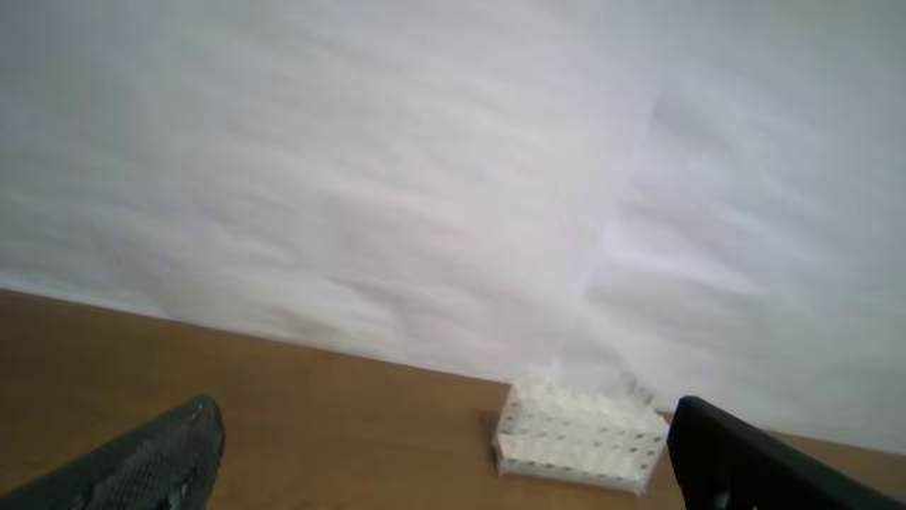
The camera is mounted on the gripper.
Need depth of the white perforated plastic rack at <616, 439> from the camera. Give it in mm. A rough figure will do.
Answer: 515 millimetres
